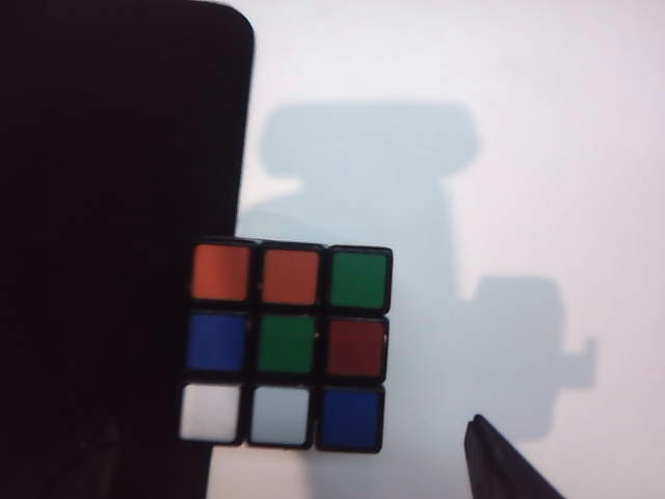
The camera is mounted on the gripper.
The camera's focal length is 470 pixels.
- How far into the scene is the cube near [281, 423], counting from the camera? (in centimetres)
- 13cm
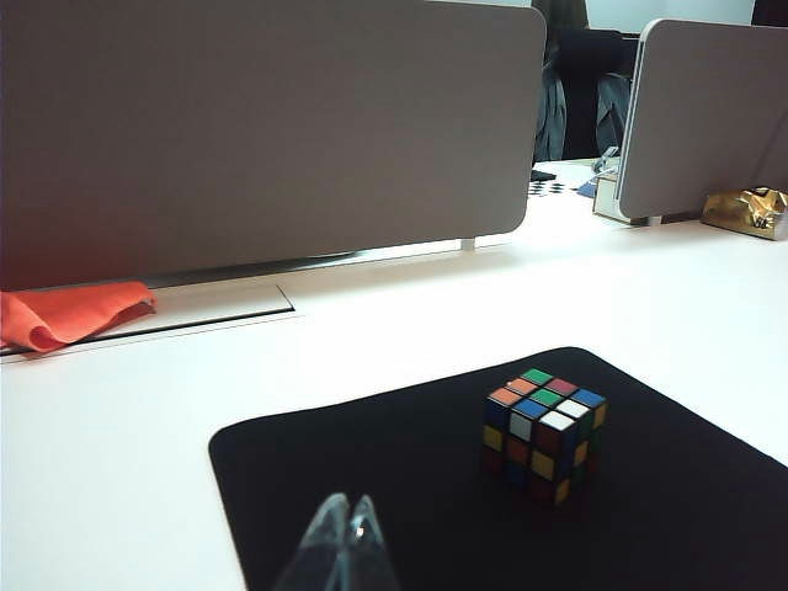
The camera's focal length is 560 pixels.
- How far into the scene is the cube near [543, 425], counting from the camera? (in centimetres)
- 34cm
